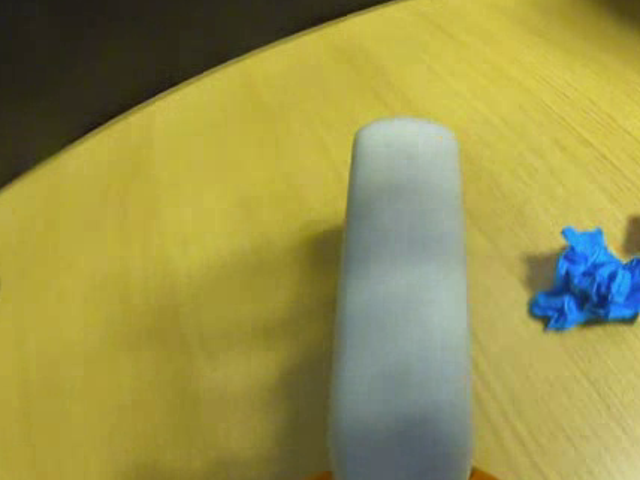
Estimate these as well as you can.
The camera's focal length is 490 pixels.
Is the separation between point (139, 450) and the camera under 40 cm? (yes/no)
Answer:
Yes
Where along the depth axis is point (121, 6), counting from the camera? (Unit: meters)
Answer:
0.285 m
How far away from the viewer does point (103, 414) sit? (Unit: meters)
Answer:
0.209 m
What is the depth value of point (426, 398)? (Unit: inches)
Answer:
4.2 in
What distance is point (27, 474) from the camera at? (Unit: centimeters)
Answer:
19.8 cm
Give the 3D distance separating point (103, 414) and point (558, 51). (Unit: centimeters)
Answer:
36.5 cm
